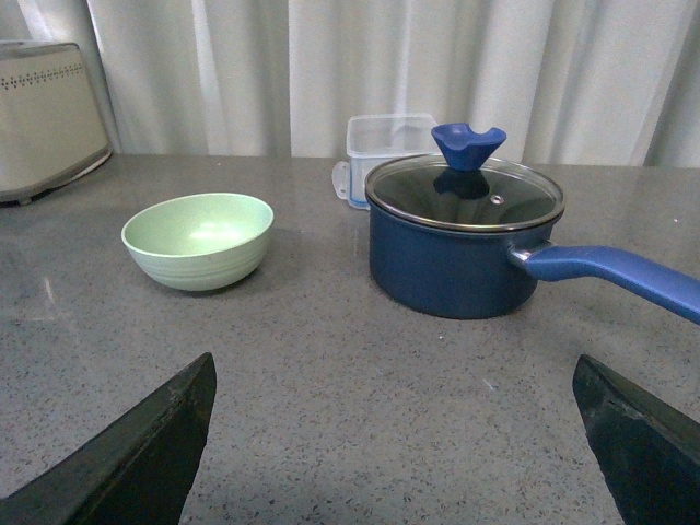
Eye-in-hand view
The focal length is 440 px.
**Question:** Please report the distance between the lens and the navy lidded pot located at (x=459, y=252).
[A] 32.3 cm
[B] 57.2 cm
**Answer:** [A] 32.3 cm

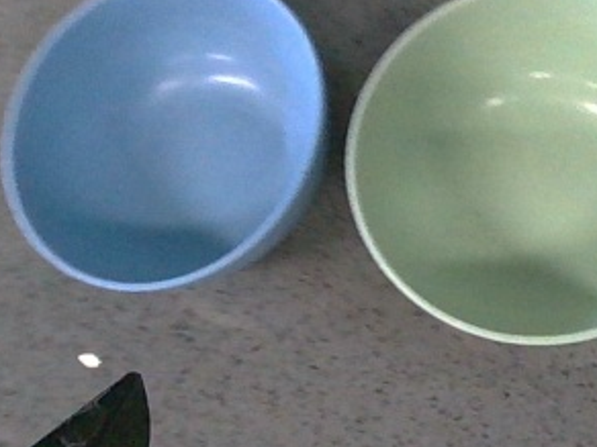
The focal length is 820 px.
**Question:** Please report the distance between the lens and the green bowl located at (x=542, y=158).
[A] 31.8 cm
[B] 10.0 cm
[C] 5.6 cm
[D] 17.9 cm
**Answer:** [A] 31.8 cm

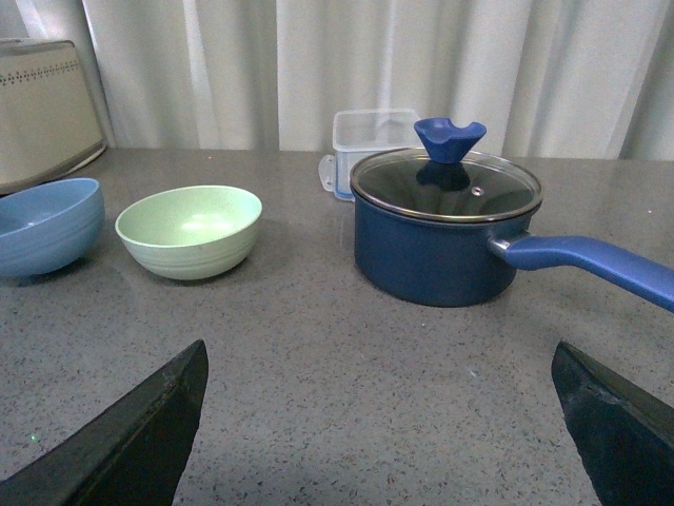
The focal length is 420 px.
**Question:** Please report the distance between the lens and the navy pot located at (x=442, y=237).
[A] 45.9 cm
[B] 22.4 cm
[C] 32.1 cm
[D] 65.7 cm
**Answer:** [C] 32.1 cm

